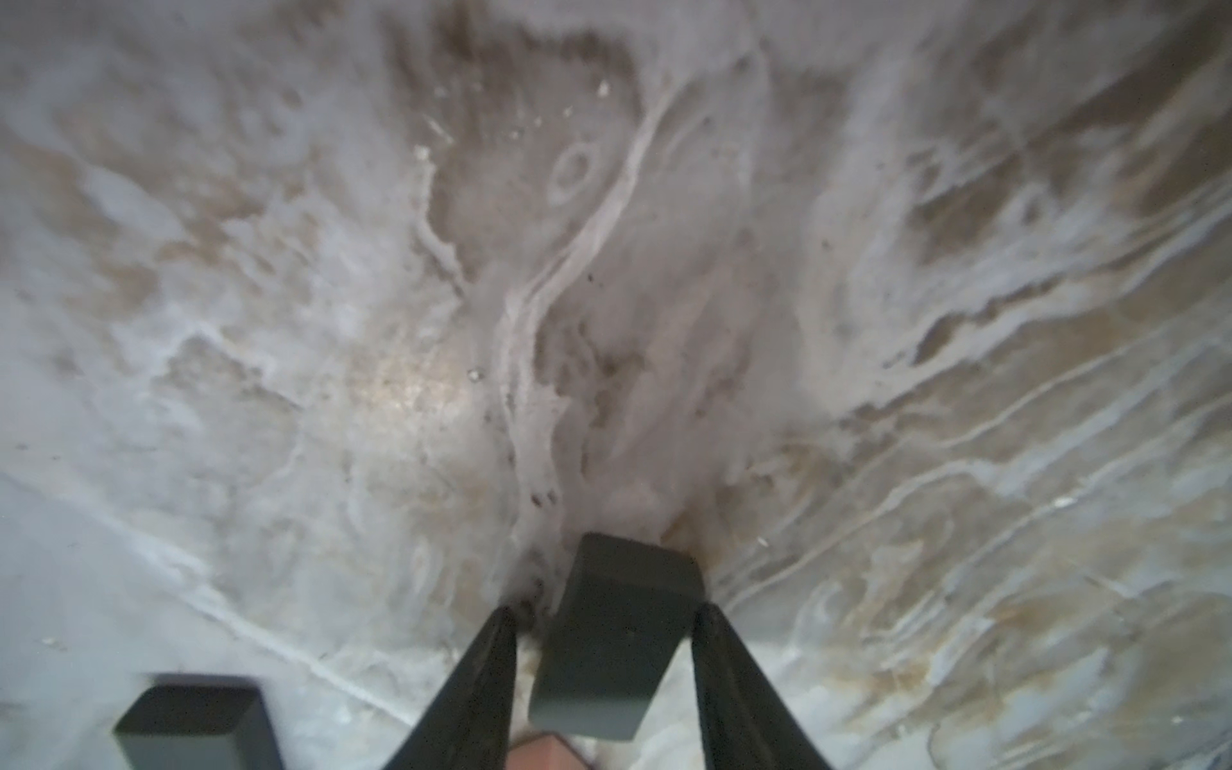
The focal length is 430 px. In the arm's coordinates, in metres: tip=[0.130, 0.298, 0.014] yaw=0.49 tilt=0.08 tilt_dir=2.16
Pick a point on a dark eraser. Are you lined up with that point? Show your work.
Dark eraser: at (613, 666)
Spot straight below the gripper: (610, 630)
Error right in the image ≈ 0.000 m
Error up in the image ≈ 0.001 m
Image right, in the arm's axes = (cos(yaw), sin(yaw)) = (cos(0.49), sin(0.49)) = (0.882, 0.471)
Image up, in the arm's axes = (-sin(yaw), cos(yaw)) = (-0.471, 0.882)
Move = error right · image right + error up · image up = 0.000 · (0.882, 0.471) + 0.001 · (-0.471, 0.882) = (0.000, 0.001) m
Target = tip + move = (0.130, 0.298) + (0.000, 0.001) = (0.130, 0.299) m
Distance to move = √(0.000² + 0.001²) = 0.001 m
Lined up (within 0.02 m)? 0.001 < 0.02, so yes
